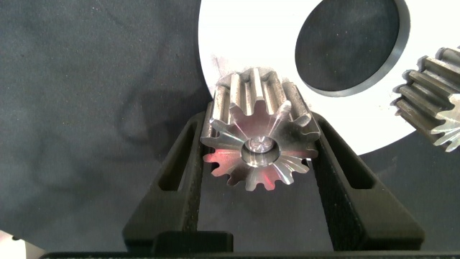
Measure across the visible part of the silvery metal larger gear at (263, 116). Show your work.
Physical size ~ 5.7 cm
Endpoints: (251, 190), (272, 71)
Apparent size = sqrt((272 - 251)**2 + (190 - 71)**2) = 121 px
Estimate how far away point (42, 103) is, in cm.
12.8
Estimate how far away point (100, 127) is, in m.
0.138
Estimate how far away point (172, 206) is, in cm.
7.1
